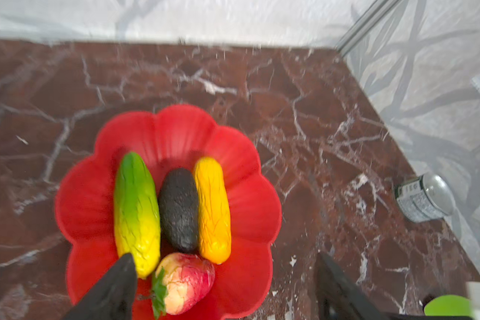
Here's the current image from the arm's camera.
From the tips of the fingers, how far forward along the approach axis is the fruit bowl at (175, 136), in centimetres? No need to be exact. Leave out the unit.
25
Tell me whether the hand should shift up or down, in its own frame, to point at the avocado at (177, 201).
down
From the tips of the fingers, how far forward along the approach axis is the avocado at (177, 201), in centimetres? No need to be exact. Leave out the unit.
16
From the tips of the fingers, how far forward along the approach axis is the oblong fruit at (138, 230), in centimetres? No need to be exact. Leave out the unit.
13
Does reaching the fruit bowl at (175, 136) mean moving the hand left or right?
left
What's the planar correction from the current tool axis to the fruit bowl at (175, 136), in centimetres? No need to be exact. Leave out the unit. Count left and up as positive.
[7, -8]
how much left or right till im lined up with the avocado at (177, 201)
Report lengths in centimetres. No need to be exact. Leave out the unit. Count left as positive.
5
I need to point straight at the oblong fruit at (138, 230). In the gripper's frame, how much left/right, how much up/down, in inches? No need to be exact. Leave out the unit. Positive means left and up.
[3, -5]
